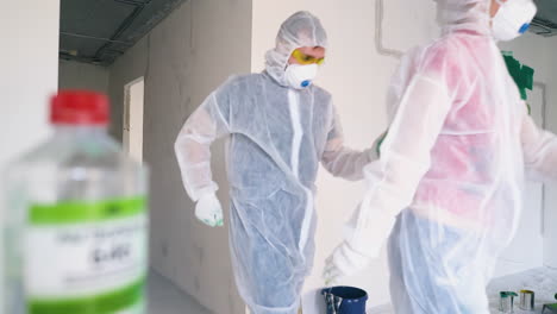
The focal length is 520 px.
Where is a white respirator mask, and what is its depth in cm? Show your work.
Position in the image: (300, 75)
Opposite edges: (285, 77), (317, 71)
Span in pixels = sqrt((317 - 285)^2 + (77 - 71)^2) = 33 px
Actual span: about 12.0 cm
Distance from the camera = focal length * actual span / span in pixels = 520 * 12.0 / 33 = 189.1 cm
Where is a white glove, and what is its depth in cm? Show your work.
Position in the image: (343, 264)
Opposite edges: (323, 277), (361, 253)
Span in pixels = sqrt((361 - 323)^2 + (277 - 253)^2) = 45 px
Actual span: about 12.7 cm
Distance from the camera = focal length * actual span / span in pixels = 520 * 12.7 / 45 = 146.8 cm
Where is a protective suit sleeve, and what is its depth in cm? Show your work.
Position in the image: (399, 162)
Opposite edges: (361, 252), (437, 79)
Span in pixels = sqrt((437 - 361)^2 + (252 - 79)^2) = 189 px
Actual span: about 51.2 cm
Distance from the camera = focal length * actual span / span in pixels = 520 * 51.2 / 189 = 140.9 cm
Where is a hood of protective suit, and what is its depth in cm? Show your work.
Position in the image: (293, 41)
Opposite edges: (268, 73), (314, 16)
Span in pixels = sqrt((314 - 268)^2 + (73 - 16)^2) = 73 px
Actual span: about 27.1 cm
Distance from the camera = focal length * actual span / span in pixels = 520 * 27.1 / 73 = 193.0 cm
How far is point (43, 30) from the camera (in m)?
1.810
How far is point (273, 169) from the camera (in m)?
1.864
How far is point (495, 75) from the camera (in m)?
1.429
